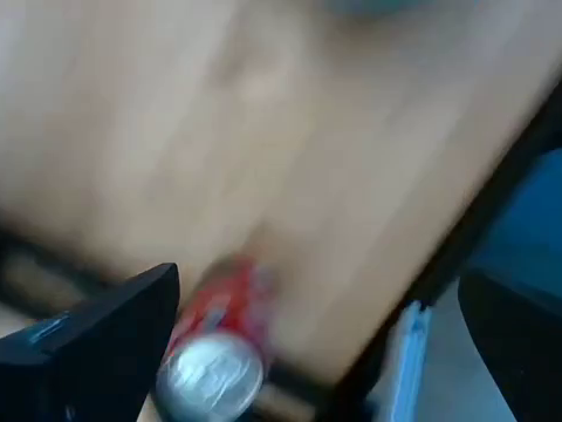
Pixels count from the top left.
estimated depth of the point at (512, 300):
3.3 in.
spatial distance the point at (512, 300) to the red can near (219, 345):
6.4 in.
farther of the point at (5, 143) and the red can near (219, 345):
The point at (5, 143).
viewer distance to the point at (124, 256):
12.7 in.
